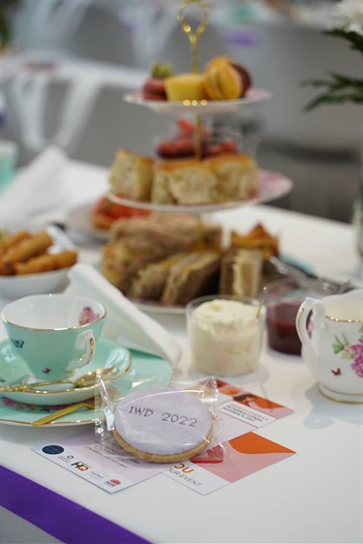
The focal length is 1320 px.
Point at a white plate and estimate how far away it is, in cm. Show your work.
Location: (265, 194)
Opposite edges: (110, 199), (292, 186)
Span in pixels = √((292 - 110)² + (199 - 186)²) = 182 px
Actual span ≈ 20.7 cm
Depth = focal length × actual span / span in pixels = 1320 × 20.7 / 182 = 150.1 cm
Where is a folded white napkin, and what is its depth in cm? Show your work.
Location: (123, 316)
Opposite edges: (71, 269), (176, 362)
Span in pixels = √((176 - 71)² + (362 - 269)²) = 140 px
Actual span ≈ 13.8 cm
Depth = focal length × actual span / span in pixels = 1320 × 13.8 / 140 = 130.1 cm
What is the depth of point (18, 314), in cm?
122.3
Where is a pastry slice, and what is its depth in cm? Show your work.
Location: (184, 183)
Opposite edges: (153, 182), (218, 183)
Span in pixels = √((218 - 153)² + (183 - 182)²) = 65 px
Actual span ≈ 7.1 cm
Depth = focal length × actual span / span in pixels = 1320 × 7.1 / 65 = 144.2 cm
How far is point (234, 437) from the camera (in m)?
1.15
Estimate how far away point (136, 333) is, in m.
1.27
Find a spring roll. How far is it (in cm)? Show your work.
Location: (46, 262)
Opposite edges: (15, 269), (75, 256)
Span in pixels = √((75 - 15)² + (269 - 256)²) = 61 px
Actual span ≈ 6.8 cm
Depth = focal length × actual span / span in pixels = 1320 × 6.8 / 61 = 147.1 cm
